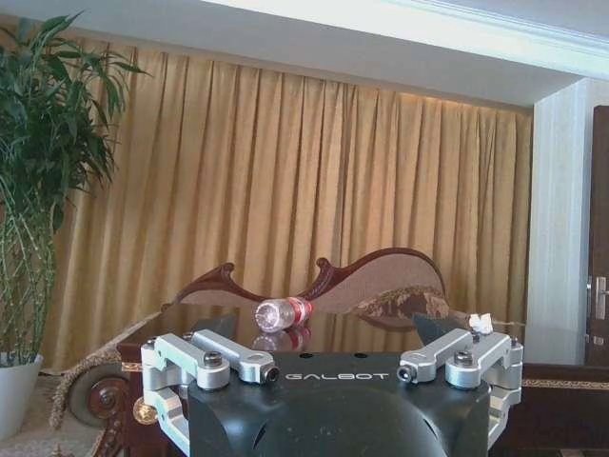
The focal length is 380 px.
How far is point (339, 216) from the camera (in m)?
2.88
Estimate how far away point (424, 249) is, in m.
2.91
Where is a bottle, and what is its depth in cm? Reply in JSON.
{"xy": [276, 314], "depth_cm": 71.8}
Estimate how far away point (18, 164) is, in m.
1.76
